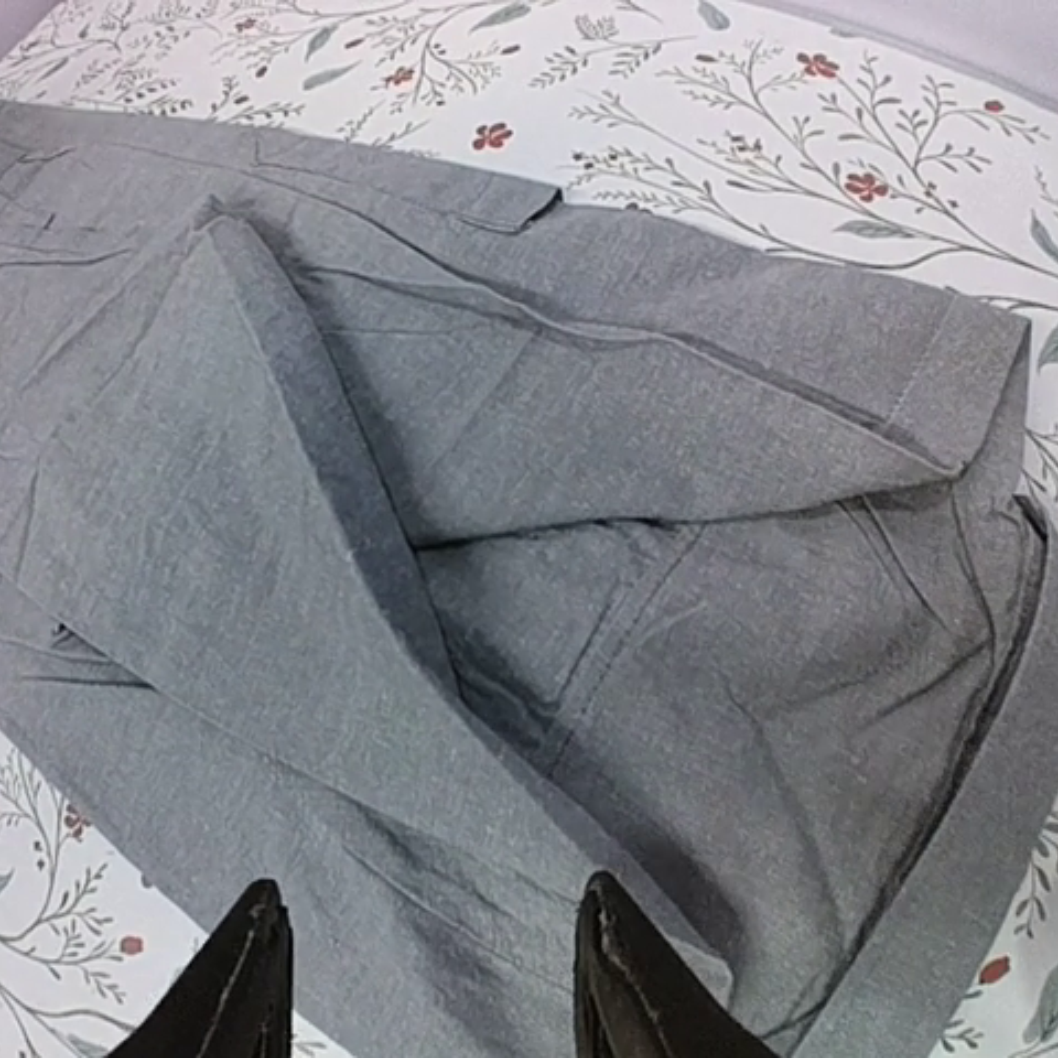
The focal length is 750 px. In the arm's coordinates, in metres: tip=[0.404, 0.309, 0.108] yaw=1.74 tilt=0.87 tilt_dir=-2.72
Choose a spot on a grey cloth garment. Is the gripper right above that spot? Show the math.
Grey cloth garment: at (439, 541)
Going straight down, the gripper lands at: (525, 868)
Offset right in the picture ≈ -0.021 m
Offset up in the picture ≈ 0.089 m
Picture right, in the arm's axes = (cos(yaw), sin(yaw)) = (cos(1.74), sin(1.74)) = (-0.168, 0.986)
Picture up, in the arm's axes = (-sin(yaw), cos(yaw)) = (-0.986, -0.168)
Move = offset right * picture right + offset up * picture up = -0.021 * (-0.168, 0.986) + 0.089 * (-0.986, -0.168) = (-0.084, -0.036) m
Goal = tip + move = (0.404, 0.309) + (-0.084, -0.036) = (0.320, 0.273) m
Distance to move = sqrt((-0.084)^2 + (-0.036)^2) = 0.091 m
Lined up (within 0.02 m)? 0.091 >= 0.02, so no
